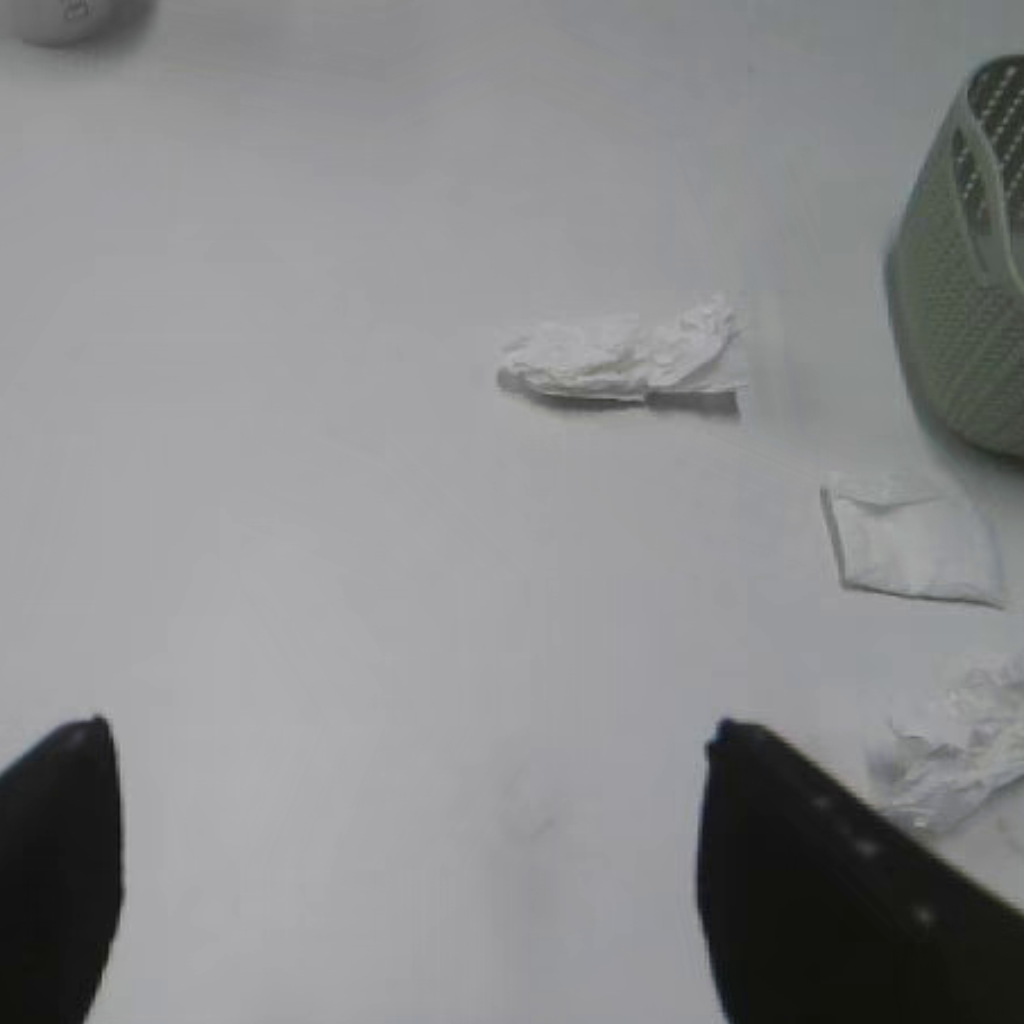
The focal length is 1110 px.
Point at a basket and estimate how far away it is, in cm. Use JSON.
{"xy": [1002, 250], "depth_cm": 40.1}
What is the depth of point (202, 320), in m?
0.471
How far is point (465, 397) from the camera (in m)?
0.463
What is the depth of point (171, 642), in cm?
40.3
